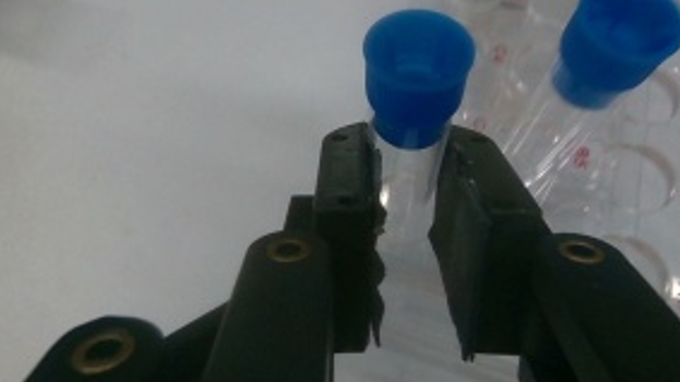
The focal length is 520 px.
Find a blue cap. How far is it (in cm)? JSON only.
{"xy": [419, 44], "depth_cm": 7.5}
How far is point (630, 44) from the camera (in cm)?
8.0
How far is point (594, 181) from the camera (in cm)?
11.3
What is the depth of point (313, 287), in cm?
6.5
